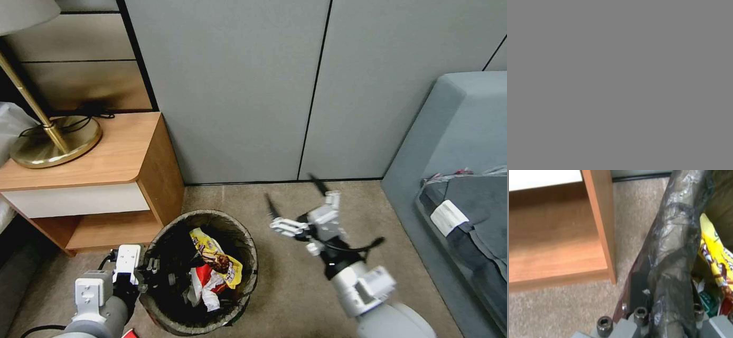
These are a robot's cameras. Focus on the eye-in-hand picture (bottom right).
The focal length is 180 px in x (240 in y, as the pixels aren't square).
### Is the wooden nightstand at [541, 241] less than 0.2 meters away from where the picture was taken? (yes/no)
No

### Give me the depth of the surface at [524, 334]. Measure in meters.
Approximately 0.475 meters

### Which of the surface at [623, 276] and the surface at [561, 173] is the camera farther from?
The surface at [623, 276]

### Going by depth from the camera, is the surface at [564, 228] the nearer one relative to the surface at [536, 186]? (yes/no)
No

### What distance separates the surface at [583, 252] from the camera? Measure in meters.
Approximately 0.482 meters

### If you measured straight from the wooden nightstand at [541, 241] to the surface at [528, 210] with a ruler, what would you get? Measure in meters.
Approximately 0.106 meters

### Under 0.83 meters from the camera, the surface at [528, 210]? (yes/no)
Yes

